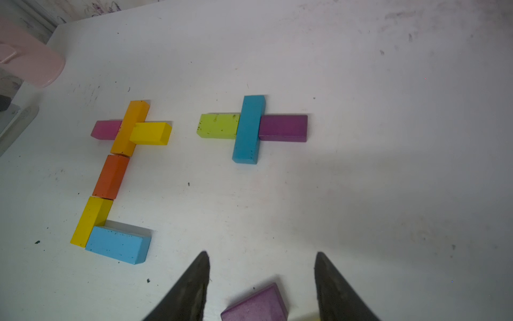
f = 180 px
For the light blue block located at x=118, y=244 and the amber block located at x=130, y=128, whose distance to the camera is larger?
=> amber block
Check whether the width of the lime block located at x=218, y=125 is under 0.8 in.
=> no
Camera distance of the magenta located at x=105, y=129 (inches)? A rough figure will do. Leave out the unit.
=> 12
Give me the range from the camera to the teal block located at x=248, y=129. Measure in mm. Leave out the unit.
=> 235
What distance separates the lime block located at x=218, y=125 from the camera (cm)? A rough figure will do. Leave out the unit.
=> 25
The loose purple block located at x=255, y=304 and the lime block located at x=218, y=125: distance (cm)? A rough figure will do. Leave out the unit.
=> 20
